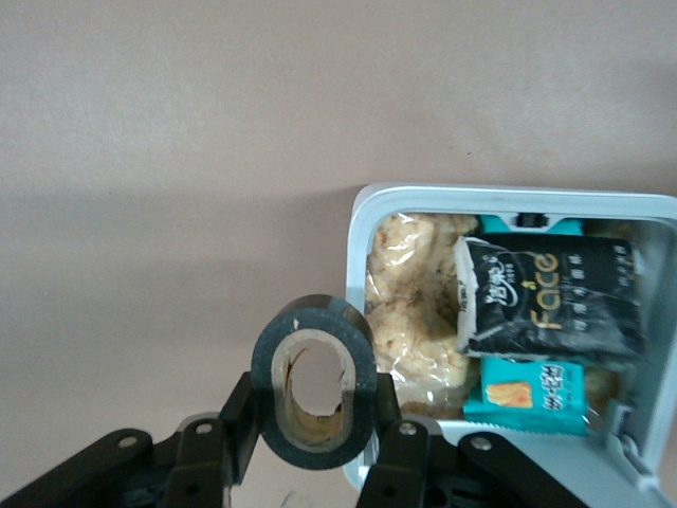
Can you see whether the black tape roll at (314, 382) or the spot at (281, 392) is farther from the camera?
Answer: The black tape roll at (314, 382).
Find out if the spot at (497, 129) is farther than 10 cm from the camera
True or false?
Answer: True.
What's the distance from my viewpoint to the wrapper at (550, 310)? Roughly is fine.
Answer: 16 cm.
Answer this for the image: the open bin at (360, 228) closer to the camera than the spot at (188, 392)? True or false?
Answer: True.
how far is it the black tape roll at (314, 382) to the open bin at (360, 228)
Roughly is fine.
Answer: 18 cm.
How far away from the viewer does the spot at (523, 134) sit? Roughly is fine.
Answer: 27 cm.
